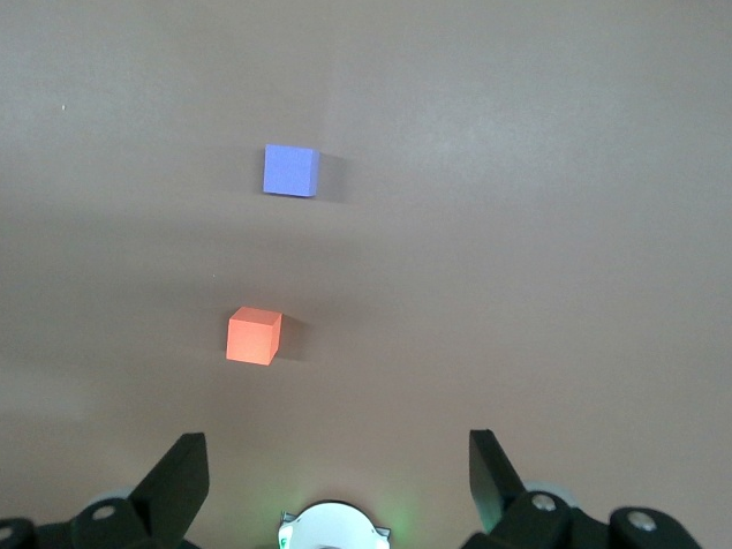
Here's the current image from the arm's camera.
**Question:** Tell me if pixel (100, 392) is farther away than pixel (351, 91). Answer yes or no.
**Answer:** yes

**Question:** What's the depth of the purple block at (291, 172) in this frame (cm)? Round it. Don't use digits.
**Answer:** fifty-six centimetres

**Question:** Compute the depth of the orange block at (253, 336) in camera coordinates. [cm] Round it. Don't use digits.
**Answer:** sixty-two centimetres

